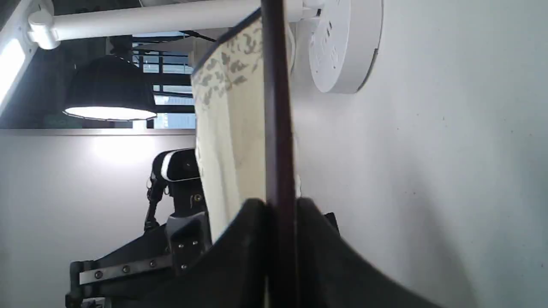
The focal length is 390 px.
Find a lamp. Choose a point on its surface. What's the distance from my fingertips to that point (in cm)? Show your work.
Where the fingertips would meet: pixel (279, 228), depth ≈ 12.1 cm
Lamp: pixel (109, 96), depth ≈ 337.8 cm
Ahead = object depth − fingertip depth = 337.8 − 12.1 = 325.7 cm
Right of the fingertips ≈ -145.9 cm
Down from the fingertips ≈ -34.1 cm
Distance = √(ahead² + right² + down²) = √(325.7² + (-145.9)² + (-34.1)²) = 358.5 cm
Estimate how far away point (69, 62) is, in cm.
520.7
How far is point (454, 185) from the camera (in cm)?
26.1
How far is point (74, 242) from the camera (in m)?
3.69
